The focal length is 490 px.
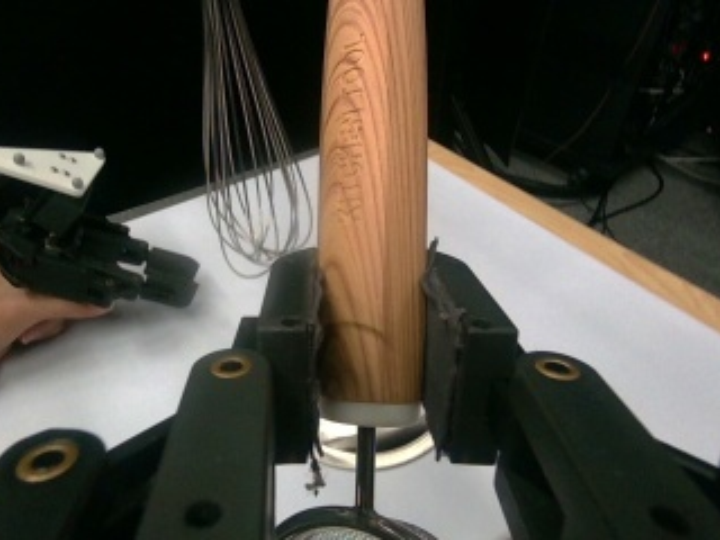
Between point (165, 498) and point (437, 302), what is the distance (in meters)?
0.057

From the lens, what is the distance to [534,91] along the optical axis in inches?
64.71

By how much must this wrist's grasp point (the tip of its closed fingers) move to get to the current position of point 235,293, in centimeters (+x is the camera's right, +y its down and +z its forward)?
(-10.9, 1.4, 30.9)

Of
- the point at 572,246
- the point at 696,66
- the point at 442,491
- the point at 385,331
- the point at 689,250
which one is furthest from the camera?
the point at 696,66

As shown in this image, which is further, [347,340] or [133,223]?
[133,223]

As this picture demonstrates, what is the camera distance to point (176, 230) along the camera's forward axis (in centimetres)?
48.7

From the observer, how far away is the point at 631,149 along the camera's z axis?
1660 mm

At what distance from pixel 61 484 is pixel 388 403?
0.057m

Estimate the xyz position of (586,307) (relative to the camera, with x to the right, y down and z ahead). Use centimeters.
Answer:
(18.4, 3.0, 41.8)

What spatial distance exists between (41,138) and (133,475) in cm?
136.2

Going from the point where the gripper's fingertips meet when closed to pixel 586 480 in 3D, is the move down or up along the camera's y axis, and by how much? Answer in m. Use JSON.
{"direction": "down", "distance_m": 0.016}

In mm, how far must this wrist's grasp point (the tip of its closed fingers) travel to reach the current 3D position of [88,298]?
278

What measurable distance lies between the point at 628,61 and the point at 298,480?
4.901 ft

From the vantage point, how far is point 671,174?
1.789 meters

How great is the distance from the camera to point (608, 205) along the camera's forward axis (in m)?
1.649

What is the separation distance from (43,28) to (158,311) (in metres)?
0.983

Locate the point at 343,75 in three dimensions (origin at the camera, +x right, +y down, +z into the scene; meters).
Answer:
(-0.004, -0.043, 0.108)

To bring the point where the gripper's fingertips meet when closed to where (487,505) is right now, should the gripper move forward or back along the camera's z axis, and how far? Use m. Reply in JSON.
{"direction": "forward", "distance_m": 0.183}

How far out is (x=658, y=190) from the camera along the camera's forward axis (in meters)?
1.716

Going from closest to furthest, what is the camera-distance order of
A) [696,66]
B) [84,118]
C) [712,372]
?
[712,372]
[84,118]
[696,66]

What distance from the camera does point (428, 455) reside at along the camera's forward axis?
0.318m

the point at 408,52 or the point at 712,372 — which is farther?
the point at 712,372

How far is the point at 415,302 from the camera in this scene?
9.7 centimetres

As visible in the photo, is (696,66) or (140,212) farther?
(696,66)

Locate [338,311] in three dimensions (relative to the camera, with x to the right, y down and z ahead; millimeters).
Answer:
(-4, 8, 96)

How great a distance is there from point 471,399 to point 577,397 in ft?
0.051

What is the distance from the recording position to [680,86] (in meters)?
1.670
